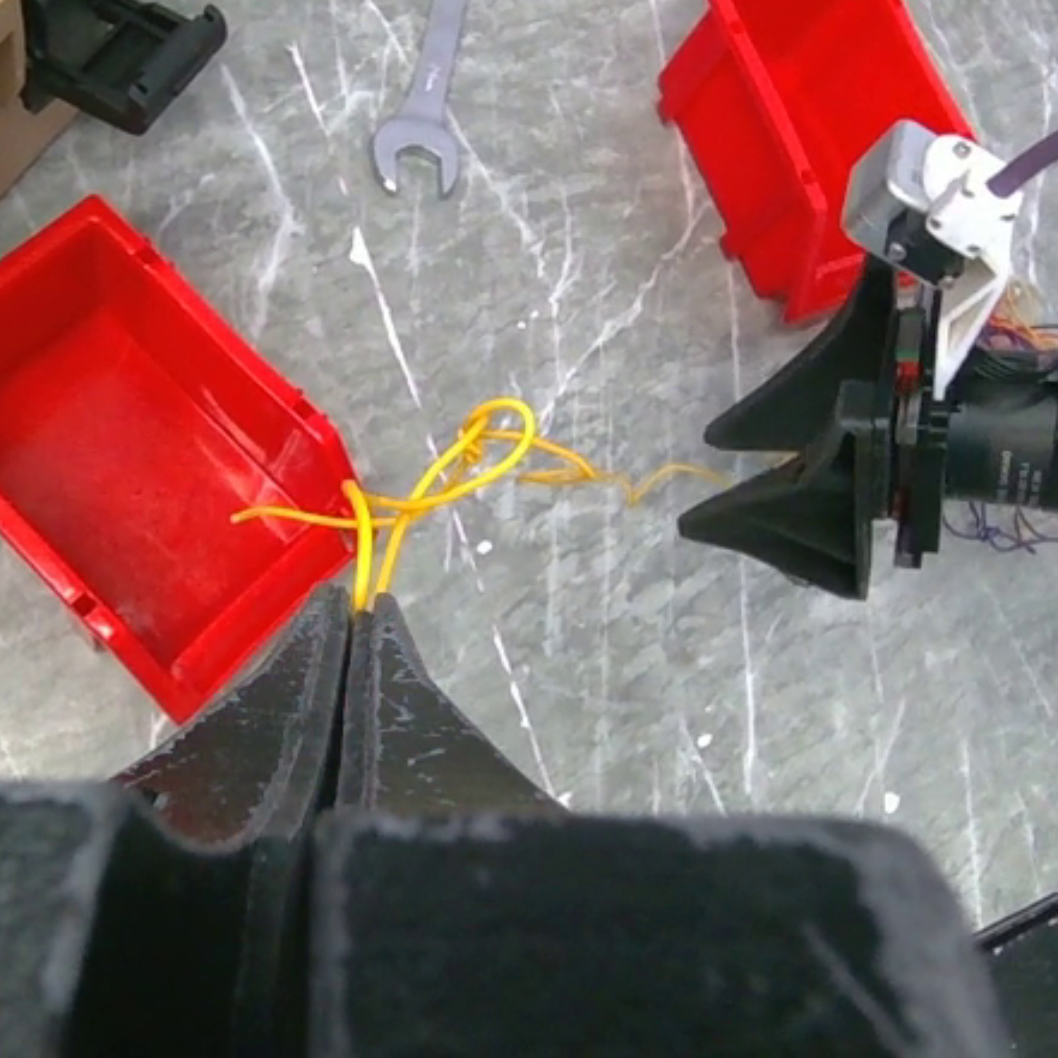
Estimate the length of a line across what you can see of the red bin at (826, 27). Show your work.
Actual size ~ 13.2 cm
Opposite edges: (704, 177), (929, 58)
Size in pixels = sqrt((929 - 704)**2 + (177 - 58)**2) = 255 px
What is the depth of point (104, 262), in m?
0.441
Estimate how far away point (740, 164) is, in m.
0.563
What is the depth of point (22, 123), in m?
0.452
